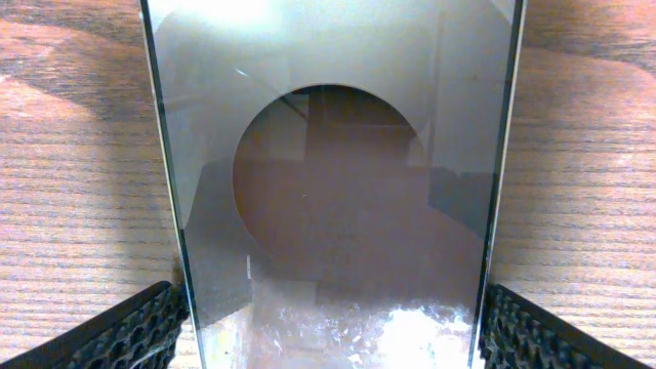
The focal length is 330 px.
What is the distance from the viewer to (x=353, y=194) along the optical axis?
81 mm

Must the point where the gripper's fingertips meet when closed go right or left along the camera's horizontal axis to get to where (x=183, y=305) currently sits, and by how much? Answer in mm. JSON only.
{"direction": "left", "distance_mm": 36}

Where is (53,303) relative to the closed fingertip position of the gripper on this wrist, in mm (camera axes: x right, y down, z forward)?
(-83, 2, 4)

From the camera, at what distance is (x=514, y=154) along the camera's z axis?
84 mm

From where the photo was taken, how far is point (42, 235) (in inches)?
3.65

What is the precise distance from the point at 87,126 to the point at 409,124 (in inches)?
3.14

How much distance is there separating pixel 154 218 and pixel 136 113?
2.8 centimetres

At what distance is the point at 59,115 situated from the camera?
0.083 m

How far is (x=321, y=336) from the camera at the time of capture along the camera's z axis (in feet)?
0.301

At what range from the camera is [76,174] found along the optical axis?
87 millimetres

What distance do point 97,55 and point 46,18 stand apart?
0.013 meters

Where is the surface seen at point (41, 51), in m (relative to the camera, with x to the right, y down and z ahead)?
(-0.069, -0.032, 0.078)

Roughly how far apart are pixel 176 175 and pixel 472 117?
0.071 m

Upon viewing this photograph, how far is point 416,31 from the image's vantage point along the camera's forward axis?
0.070 metres

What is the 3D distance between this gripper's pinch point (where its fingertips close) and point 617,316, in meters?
0.086

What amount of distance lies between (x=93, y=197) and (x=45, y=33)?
41mm

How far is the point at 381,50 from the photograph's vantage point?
0.071 m

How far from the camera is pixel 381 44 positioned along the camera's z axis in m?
0.070

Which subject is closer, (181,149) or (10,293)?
(181,149)

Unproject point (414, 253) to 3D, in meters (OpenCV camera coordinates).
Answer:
(0.021, 0.018, 0.085)

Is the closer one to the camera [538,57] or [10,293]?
[538,57]

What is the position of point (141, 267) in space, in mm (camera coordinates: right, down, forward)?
(-54, 24, 95)

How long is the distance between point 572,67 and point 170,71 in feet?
0.302
